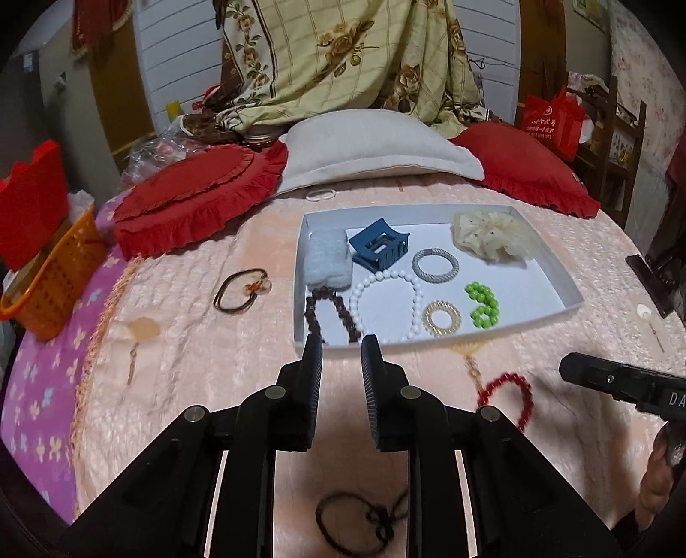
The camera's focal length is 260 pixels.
Operator: The pale blue fluffy scrunchie at <328, 262> — depth? [millimeters]
Robot: 280mm
Operator: Quick one: depth of the pale pink quilted bedspread at <215, 344>? [millimeters]
Robot: 257mm
Operator: Estimate the distance from the camera to the cream dotted fabric scrunchie at <493, 236>. [millimeters]
Robot: 283mm
